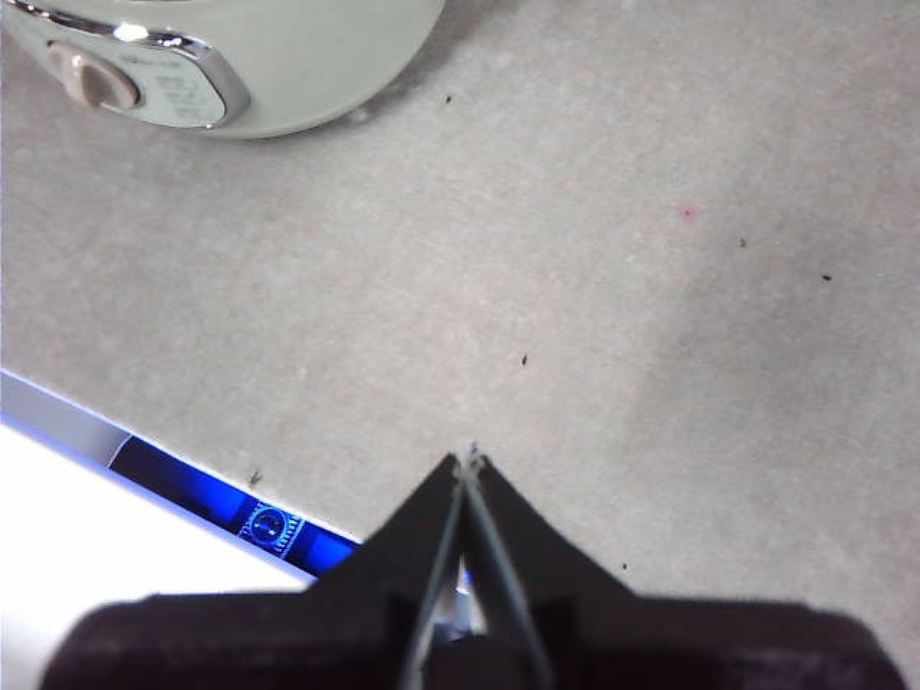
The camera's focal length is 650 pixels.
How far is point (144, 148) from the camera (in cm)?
38.7
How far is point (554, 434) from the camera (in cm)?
36.8
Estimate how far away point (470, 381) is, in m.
0.372
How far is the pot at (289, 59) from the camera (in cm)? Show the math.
True span ≈ 17.8 cm
Edges: (45, 69), (403, 69)
Span in the image = 403 - 45 = 358 px
Distance = focal length * true span / span in the image = 650 * 17.8 / 358 = 32.3 cm
